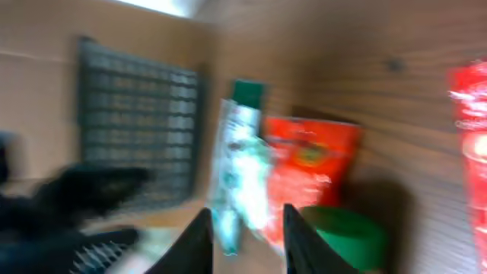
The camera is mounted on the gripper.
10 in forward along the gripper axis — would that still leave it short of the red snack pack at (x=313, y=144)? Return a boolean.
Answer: false
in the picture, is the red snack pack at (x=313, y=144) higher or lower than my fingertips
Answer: higher
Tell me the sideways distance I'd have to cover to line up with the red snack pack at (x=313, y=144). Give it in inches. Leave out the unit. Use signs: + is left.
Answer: -3
